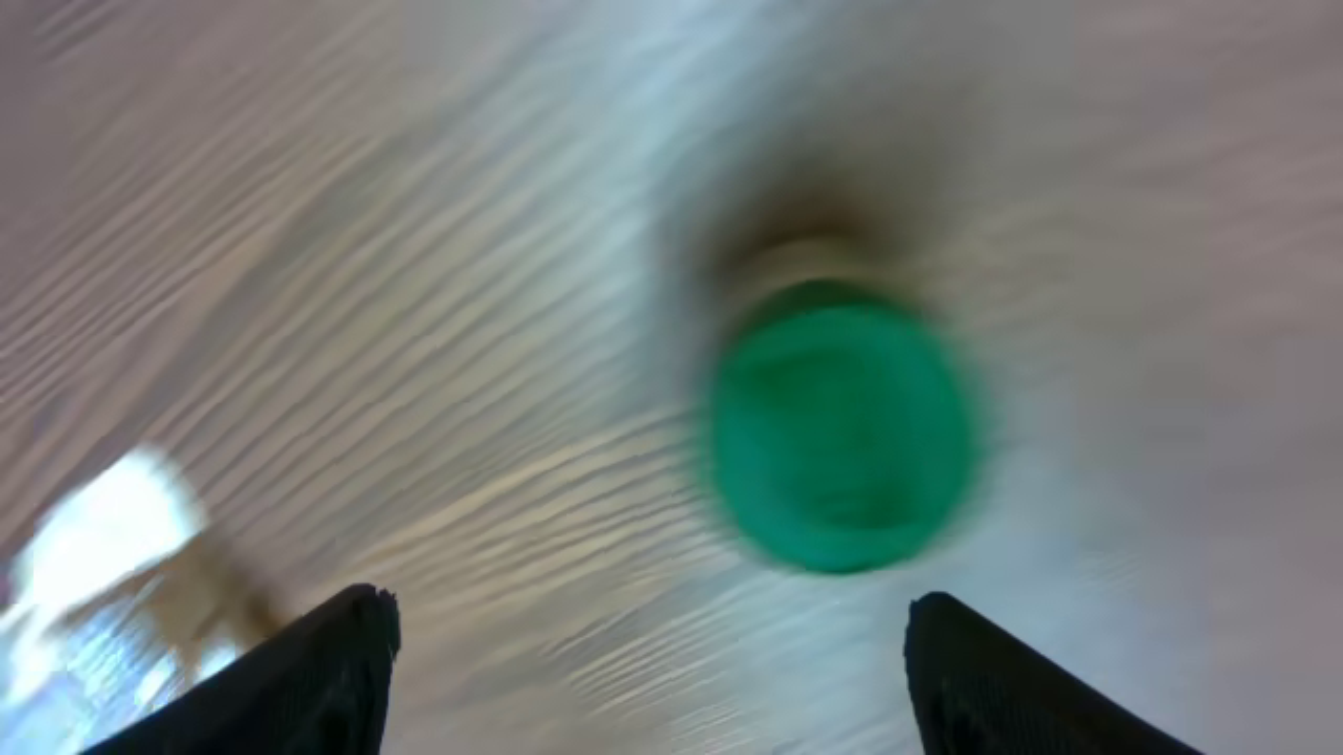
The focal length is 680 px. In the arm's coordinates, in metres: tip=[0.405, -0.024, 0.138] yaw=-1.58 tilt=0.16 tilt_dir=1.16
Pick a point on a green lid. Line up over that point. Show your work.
Green lid: at (842, 430)
Spot straight below the gripper: (712, 408)
Error right in the image ≈ 0.030 m
Error up in the image ≈ -0.003 m
Image right, in the arm's axes = (cos(yaw), sin(yaw)) = (cos(-1.58), sin(-1.58)) = (-0.009, -1.000)
Image up, in the arm's axes = (-sin(yaw), cos(yaw)) = (1.000, -0.009)
Move = error right · image right + error up · image up = 0.030 · (-0.009, -1.000) + (-0.003) · (1.000, -0.009) = (-0.003, -0.030) m
Goal = tip + move = (0.405, -0.024) + (-0.003, -0.030) = (0.402, -0.054) m
Distance to move = √((-0.003)² + (-0.030)²) = 0.030 m
Lined up before the move (within 0.02 m)? 0.030 ≥ 0.02, so no
